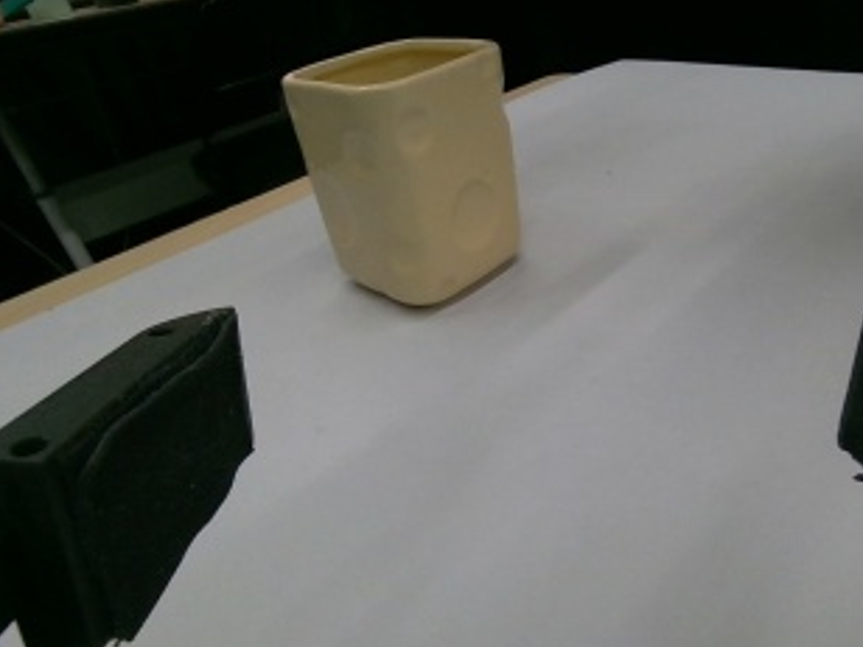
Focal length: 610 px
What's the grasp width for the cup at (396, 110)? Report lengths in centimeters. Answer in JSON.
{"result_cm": 10.0}

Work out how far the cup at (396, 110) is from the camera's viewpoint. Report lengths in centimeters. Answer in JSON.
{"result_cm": 24.7}

